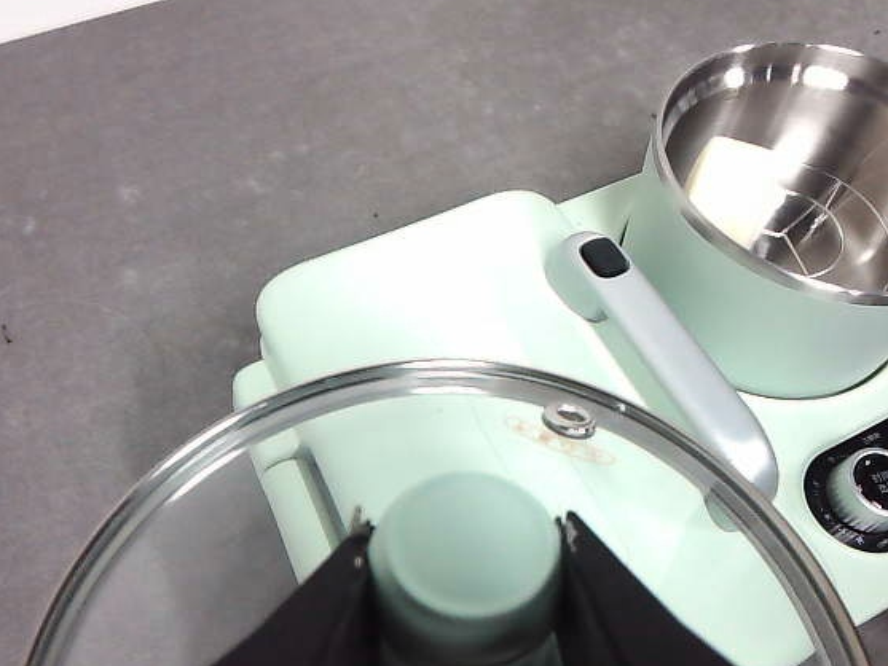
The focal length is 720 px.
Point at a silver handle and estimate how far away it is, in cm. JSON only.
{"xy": [592, 273], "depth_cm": 31.0}
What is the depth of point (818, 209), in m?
0.392
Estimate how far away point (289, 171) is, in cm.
50.5
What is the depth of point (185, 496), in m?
0.163
